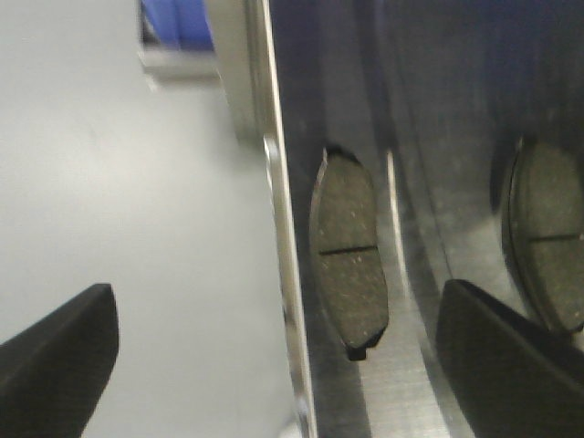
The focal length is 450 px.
1. Length of the straight line joining point (389, 374) and the floor located at (136, 228) in m? Roughly is fine. Tell me briefly.
Roughly 0.90 m.
2. From the camera's viewpoint, is point (174, 284) closer in than point (389, 374)? (Y/N)
N
3. Distance of point (125, 35) from the lens in m? Roughly is fine. Tell me briefly.
The camera is 1.14 m from point (125, 35).
4. Is it point (390, 257) or the floor located at (136, 228) that's closer to the camera? Tell me briefly.
I'd say point (390, 257).
5. Distance of point (348, 422) from the lens in m? Roughly is fine. Tell me briefly.
The depth is 0.23 m.
